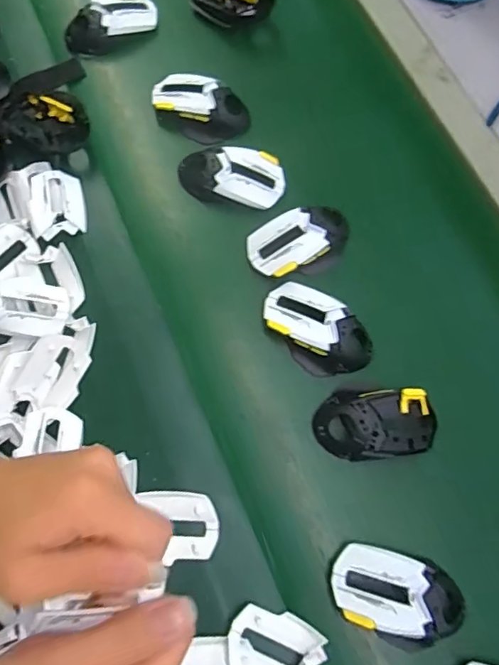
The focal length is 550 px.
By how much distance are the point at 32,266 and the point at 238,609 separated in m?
0.387

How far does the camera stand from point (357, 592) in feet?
1.718

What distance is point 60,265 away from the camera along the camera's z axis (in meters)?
0.570

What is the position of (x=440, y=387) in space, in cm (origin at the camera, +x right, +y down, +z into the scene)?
(21.2, 5.8, 64.3)

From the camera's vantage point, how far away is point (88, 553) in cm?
26.7

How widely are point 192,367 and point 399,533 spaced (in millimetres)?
253

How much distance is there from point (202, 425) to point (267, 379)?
8.1 cm

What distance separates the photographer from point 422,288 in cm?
67.7

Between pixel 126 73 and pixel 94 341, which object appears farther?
pixel 126 73

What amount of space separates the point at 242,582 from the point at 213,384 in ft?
0.594

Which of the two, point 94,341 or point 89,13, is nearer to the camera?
point 94,341

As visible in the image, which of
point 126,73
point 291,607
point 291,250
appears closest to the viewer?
point 291,607

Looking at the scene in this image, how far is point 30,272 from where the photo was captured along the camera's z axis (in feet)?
1.869

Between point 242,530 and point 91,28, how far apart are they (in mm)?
600

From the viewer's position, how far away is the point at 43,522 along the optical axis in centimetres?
26.1

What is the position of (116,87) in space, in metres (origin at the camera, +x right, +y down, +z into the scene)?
(-0.164, -0.302, 0.633)

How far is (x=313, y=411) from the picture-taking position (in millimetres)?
572

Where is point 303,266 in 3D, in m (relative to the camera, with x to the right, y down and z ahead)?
(0.058, -0.075, 0.608)

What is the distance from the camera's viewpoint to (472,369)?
636 millimetres

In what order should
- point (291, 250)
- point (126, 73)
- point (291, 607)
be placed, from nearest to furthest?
1. point (291, 607)
2. point (291, 250)
3. point (126, 73)

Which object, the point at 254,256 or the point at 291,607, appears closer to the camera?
the point at 291,607

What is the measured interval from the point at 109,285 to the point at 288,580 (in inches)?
13.18

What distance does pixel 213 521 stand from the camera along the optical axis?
0.535 meters
